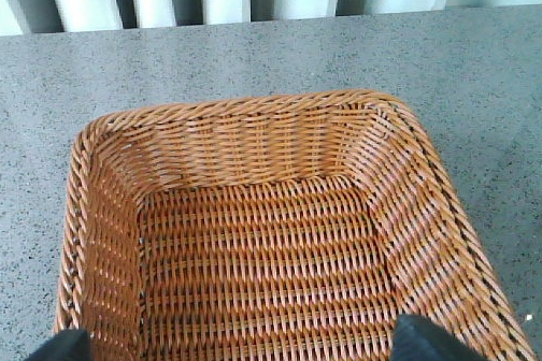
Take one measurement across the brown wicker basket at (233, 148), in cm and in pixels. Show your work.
Physical size ≈ 24.4 cm
Edge pixels: (56, 312), (501, 290)
Size in the image = √((501 - 56)² + (312 - 290)²) = 446 px
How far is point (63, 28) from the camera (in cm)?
56.5
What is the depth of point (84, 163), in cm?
34.9
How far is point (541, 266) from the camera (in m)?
0.385
